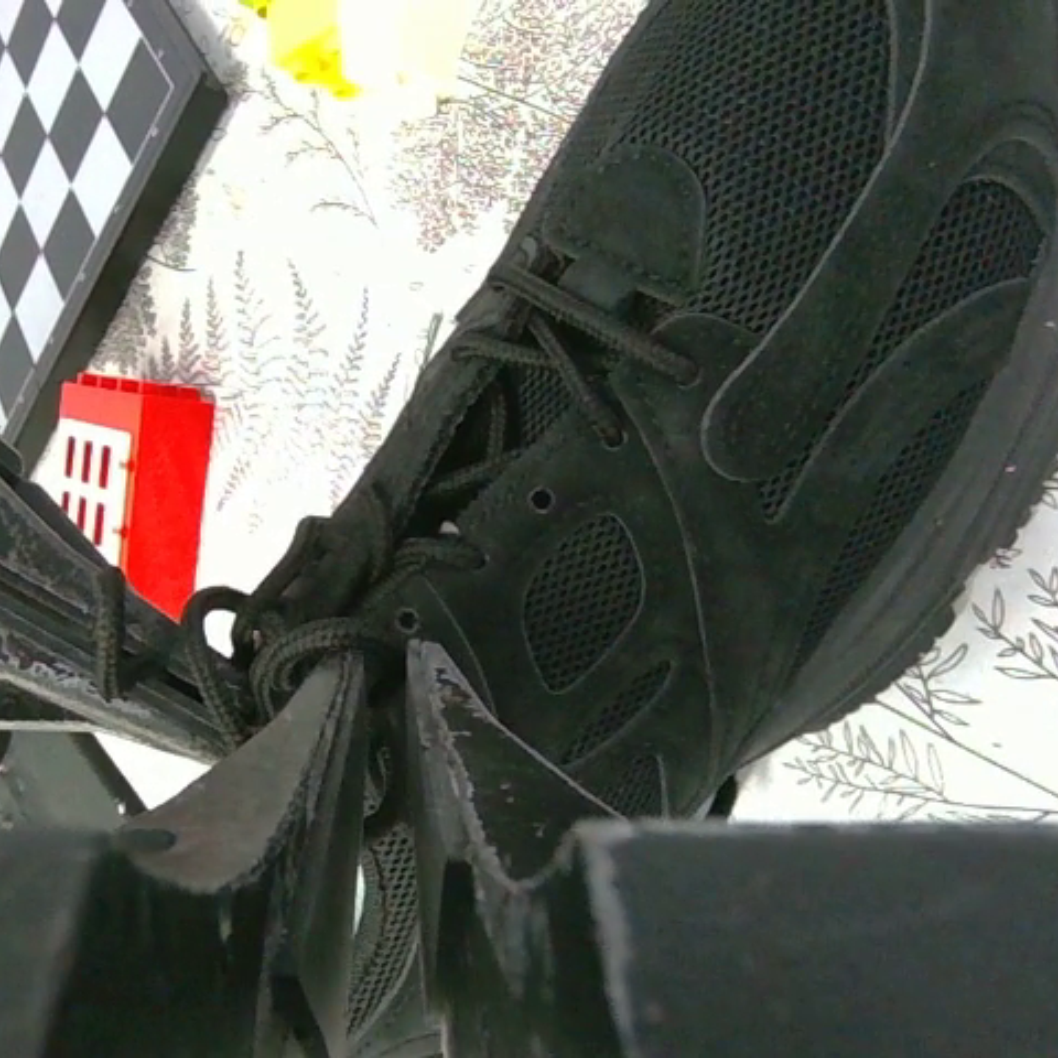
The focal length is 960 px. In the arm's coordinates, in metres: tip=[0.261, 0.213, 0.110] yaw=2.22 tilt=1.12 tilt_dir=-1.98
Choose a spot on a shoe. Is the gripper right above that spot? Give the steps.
Shoe: pixel (715, 457)
Where the gripper would land: (711, 625)
Gap right in the image ~ 0.035 m
Gap up in the image ~ 0.031 m
Image right, in the arm's axes = (cos(yaw), sin(yaw)) = (cos(2.22), sin(2.22)) = (-0.605, 0.797)
Image up, in the arm's axes = (-sin(yaw), cos(yaw)) = (-0.797, -0.605)
Move = gap right * image right + gap up * image up = 0.035 * (-0.605, 0.797) + 0.031 * (-0.797, -0.605) = (-0.046, 0.009) m
Target = tip + move = (0.261, 0.213) + (-0.046, 0.009) = (0.215, 0.222) m
Distance to move = sqrt((-0.046)**2 + 0.009**2) = 0.047 m
Lined up (within 0.02 m)? 0.047 >= 0.02, so no
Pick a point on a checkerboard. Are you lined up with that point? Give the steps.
Checkerboard: pixel (47, 98)
Where the gripper would land: (711, 625)
Gap right in the image ~ -0.293 m
Gap up in the image ~ 0.222 m
Image right, in the arm's axes = (cos(yaw), sin(yaw)) = (cos(2.22), sin(2.22)) = (-0.605, 0.797)
Image up, in the arm's axes = (-sin(yaw), cos(yaw)) = (-0.797, -0.605)
Move = gap right * image right + gap up * image up = -0.293 * (-0.605, 0.797) + 0.222 * (-0.797, -0.605) = (0.000, -0.368) m
Target = tip + move = (0.261, 0.213) + (0.000, -0.368) = (0.261, -0.155) m
Distance to move = sqrt(0.000**2 + (-0.368)**2) = 0.368 m
Lined up (within 0.02 m)? 0.368 >= 0.02, so no
